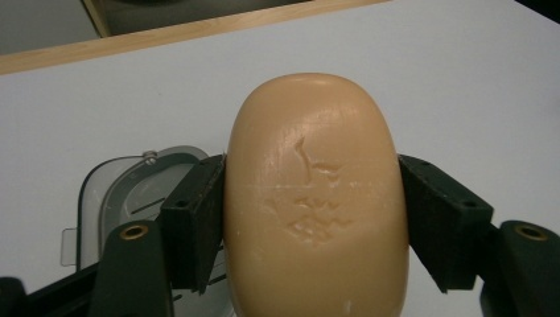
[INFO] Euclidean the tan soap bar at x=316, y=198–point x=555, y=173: 31.5 centimeters
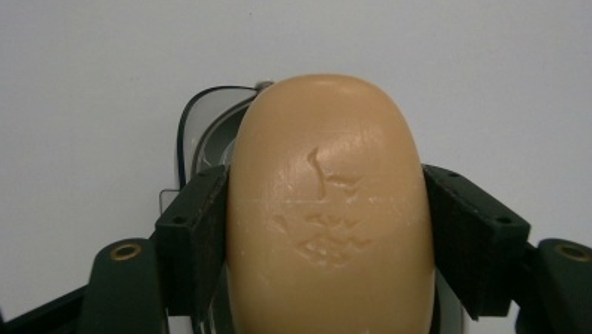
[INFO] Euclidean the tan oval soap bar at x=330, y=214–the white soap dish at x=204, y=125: 7.9 centimeters
